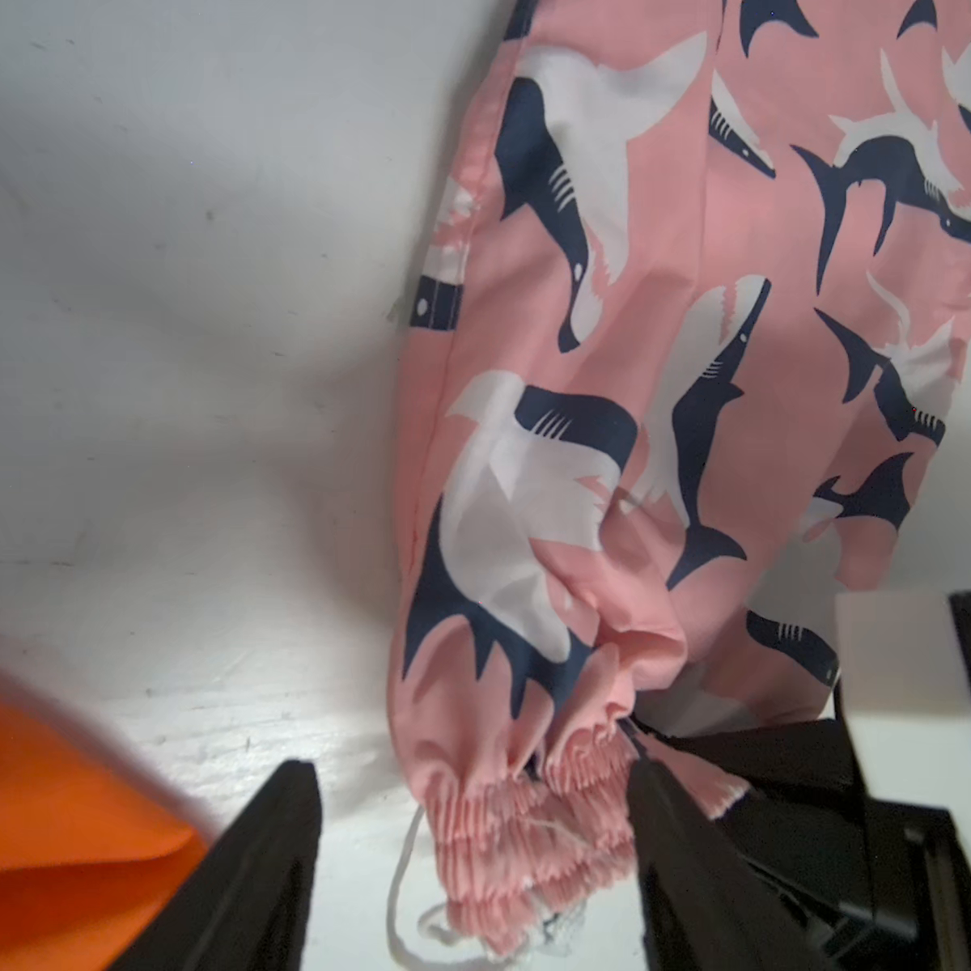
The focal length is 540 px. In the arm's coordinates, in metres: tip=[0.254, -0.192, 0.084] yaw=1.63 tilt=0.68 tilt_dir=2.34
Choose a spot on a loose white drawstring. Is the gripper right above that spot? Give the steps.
Loose white drawstring: at (394, 901)
Spot straight below the gripper: (387, 688)
Gap right in the picture ≈ 0.013 m
Gap up in the picture ≈ -0.075 m
Picture right, in the arm's axes = (cos(yaw), sin(yaw)) = (cos(1.63), sin(1.63)) = (-0.059, 0.998)
Picture up, in the arm's axes = (-sin(yaw), cos(yaw)) = (-0.998, -0.059)
Move = gap right × picture right + gap up × picture up = 0.013 × (-0.059, 0.998) + (-0.075) × (-0.998, -0.059) = (0.074, 0.017) m
Goal = tip + move = (0.254, -0.192) + (0.074, 0.017) = (0.328, -0.175) m
Length of the move = √(0.074² + 0.017²) = 0.076 m
Lined up (within 0.02 m)? 0.076 ≥ 0.02, so no
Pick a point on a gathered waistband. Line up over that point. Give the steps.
Gathered waistband: at (519, 807)
Spot straight below the gripper: (387, 688)
Gap right in the picture ≈ 0.032 m
Gap up in the picture ≈ -0.033 m
Picture right, in the arm's axes = (cos(yaw), sin(yaw)) = (cos(1.63), sin(1.63)) = (-0.059, 0.998)
Picture up, in the arm's axes = (-sin(yaw), cos(yaw)) = (-0.998, -0.059)
Move = gap right × picture right + gap up × picture up = 0.032 × (-0.059, 0.998) + (-0.033) × (-0.998, -0.059) = (0.031, 0.034) m
Goal = tip + move = (0.254, -0.192) + (0.031, 0.034) = (0.285, -0.158) m
Length of the move = √(0.031² + 0.034²) = 0.046 m
Lined up to begin with (within 0.02 m)? 0.046 ≥ 0.02, so no
